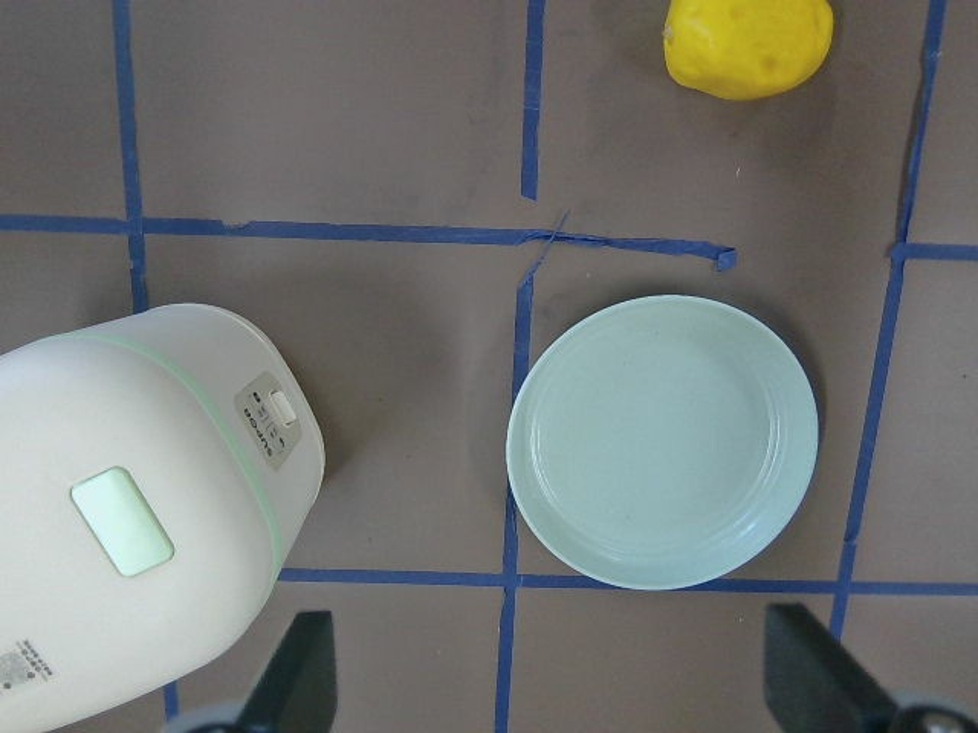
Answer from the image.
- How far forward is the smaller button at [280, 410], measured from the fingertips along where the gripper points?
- 23.0 cm.
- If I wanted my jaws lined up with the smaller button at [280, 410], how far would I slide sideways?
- Left 12.9 cm.
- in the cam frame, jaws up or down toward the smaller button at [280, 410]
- Up.
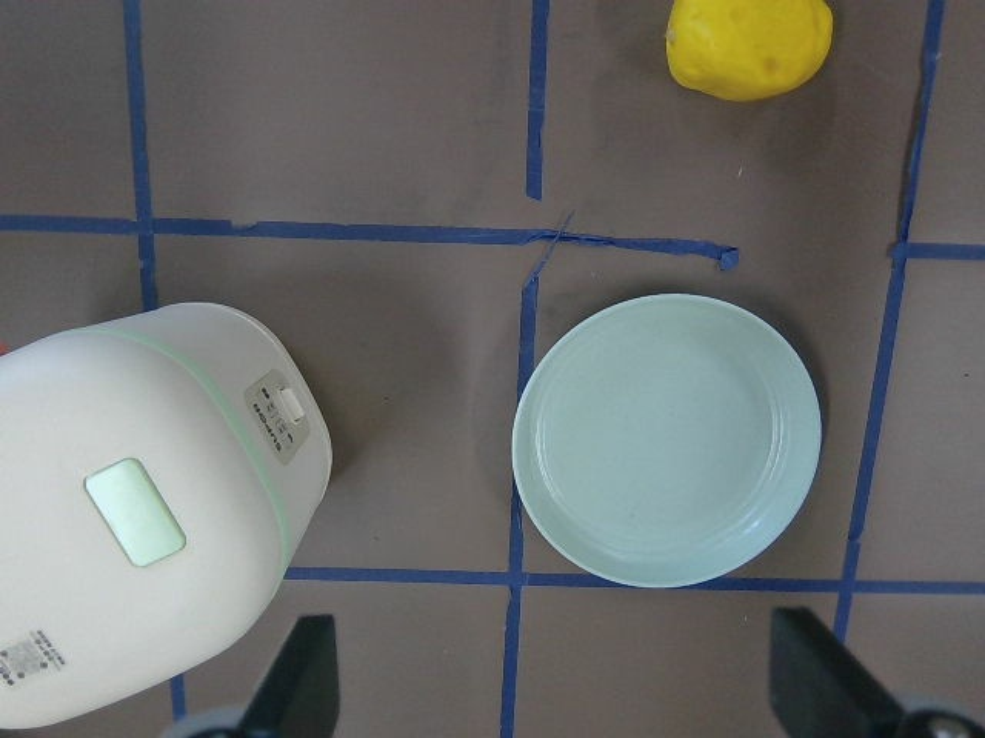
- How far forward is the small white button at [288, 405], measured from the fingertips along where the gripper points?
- 23.7 cm.
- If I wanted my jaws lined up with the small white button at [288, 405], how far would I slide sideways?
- Left 12.8 cm.
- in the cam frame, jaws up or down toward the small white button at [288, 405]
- Up.
